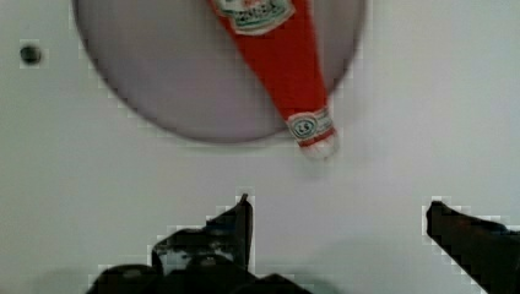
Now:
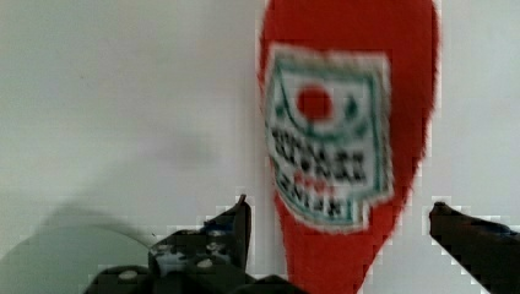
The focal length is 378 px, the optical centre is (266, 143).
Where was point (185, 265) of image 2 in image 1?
on the gripper
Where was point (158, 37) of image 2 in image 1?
out of view
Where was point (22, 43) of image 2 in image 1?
out of view
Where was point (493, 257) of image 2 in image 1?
on the gripper
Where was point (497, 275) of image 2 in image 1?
on the gripper
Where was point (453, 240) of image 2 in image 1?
on the gripper
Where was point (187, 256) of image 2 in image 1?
on the gripper
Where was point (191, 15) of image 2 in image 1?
out of view
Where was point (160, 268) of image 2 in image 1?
on the gripper
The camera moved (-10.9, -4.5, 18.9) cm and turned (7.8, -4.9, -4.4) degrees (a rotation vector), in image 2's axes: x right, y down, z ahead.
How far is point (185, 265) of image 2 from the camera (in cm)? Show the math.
Same point in image 1: it moves with the camera, so can't triangulate
Estimated depth: about 10.5 cm
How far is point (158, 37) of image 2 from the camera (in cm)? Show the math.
Same point in image 1: out of view, so can't triangulate
Estimated depth: about 20.3 cm
